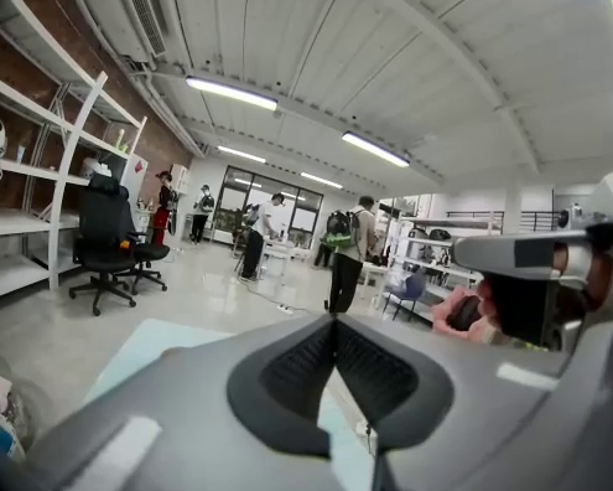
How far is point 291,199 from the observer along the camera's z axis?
15.494 ft

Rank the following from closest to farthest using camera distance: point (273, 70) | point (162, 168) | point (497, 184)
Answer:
point (273, 70), point (497, 184), point (162, 168)

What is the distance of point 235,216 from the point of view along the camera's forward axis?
4825 millimetres

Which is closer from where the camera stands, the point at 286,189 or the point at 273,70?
the point at 273,70

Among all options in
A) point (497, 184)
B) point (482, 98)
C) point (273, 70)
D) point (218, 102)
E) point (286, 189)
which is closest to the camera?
point (482, 98)

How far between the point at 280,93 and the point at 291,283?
10.527 feet

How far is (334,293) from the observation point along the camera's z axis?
2279 millimetres

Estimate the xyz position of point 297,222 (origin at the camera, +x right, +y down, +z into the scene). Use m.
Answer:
(-0.230, -0.592, 4.817)

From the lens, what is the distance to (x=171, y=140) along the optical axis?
3.421 meters

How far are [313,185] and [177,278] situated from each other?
147.10 inches

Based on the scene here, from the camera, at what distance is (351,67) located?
4.502ft

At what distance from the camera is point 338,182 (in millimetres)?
4480

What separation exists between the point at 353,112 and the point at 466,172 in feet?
7.923

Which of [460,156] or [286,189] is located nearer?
[460,156]

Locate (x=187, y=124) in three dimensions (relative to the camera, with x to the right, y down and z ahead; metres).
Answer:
(-2.726, -2.578, 3.332)

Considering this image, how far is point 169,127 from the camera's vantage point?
298.7cm

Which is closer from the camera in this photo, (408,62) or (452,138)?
(408,62)

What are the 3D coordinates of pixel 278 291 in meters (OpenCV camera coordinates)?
(-0.471, 0.764, 3.055)

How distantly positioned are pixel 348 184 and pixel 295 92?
2830mm

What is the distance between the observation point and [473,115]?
1305 mm

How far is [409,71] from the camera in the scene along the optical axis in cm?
116.3

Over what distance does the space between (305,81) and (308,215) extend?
10.669 ft

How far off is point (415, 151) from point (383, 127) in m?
0.812
